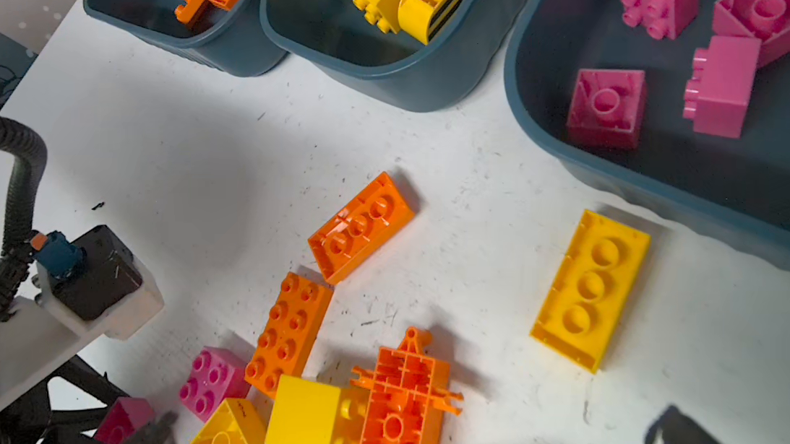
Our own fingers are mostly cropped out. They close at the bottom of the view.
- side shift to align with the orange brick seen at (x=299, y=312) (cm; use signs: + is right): -6.8
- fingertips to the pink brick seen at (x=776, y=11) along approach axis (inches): 6.7
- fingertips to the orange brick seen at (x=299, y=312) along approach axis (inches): 6.2
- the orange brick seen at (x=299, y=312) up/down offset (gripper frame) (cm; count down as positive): 11.6
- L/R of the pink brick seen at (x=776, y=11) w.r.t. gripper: right
